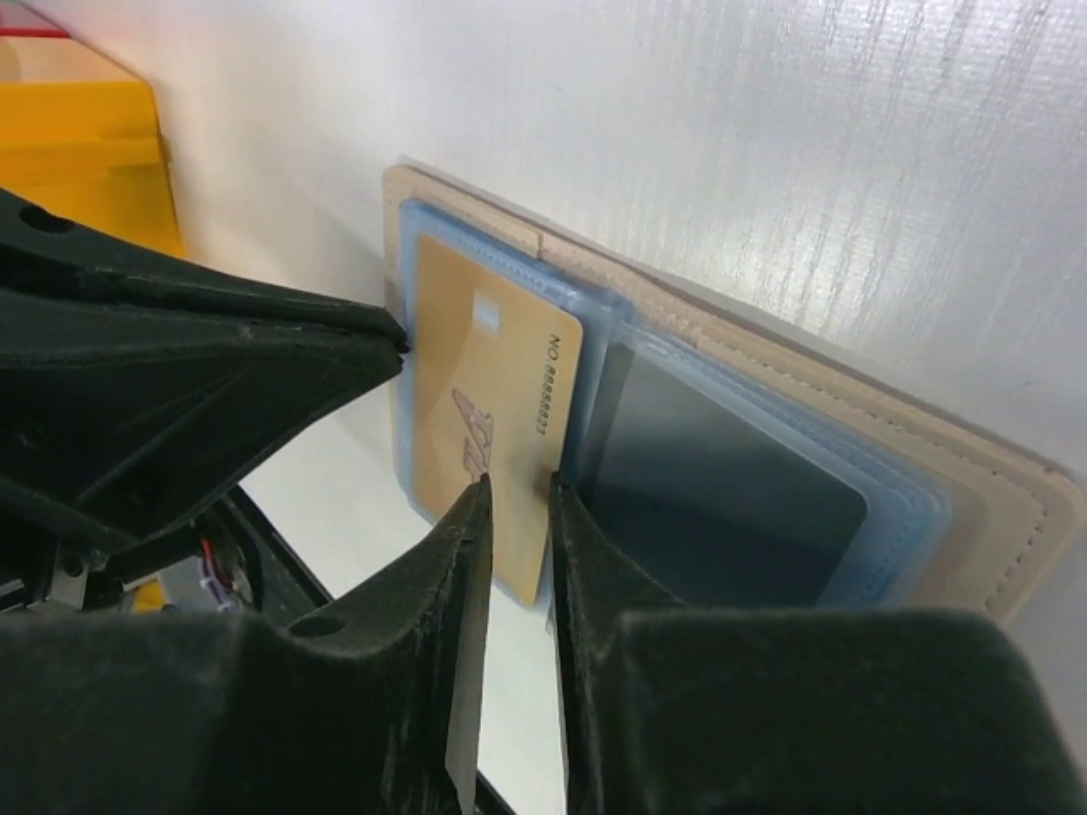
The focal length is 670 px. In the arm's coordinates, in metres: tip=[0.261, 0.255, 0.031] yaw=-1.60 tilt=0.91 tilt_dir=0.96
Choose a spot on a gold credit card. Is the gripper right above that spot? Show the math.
Gold credit card: pixel (496, 352)
Spot straight below the gripper: (543, 488)
Offset right in the picture ≈ -0.014 m
Offset up in the picture ≈ 0.030 m
Picture right, in the arm's axes = (cos(yaw), sin(yaw)) = (cos(-1.60), sin(-1.60)) = (-0.029, -1.000)
Picture up, in the arm's axes = (-sin(yaw), cos(yaw)) = (1.000, -0.029)
Move = offset right * picture right + offset up * picture up = -0.014 * (-0.029, -1.000) + 0.030 * (1.000, -0.029) = (0.030, 0.013) m
New position = tip + move = (0.261, 0.255) + (0.030, 0.013) = (0.291, 0.268) m
Distance to move = sqrt(0.030^2 + 0.013^2) = 0.033 m
Lined up (within 0.02 m)? 0.033 >= 0.02, so no
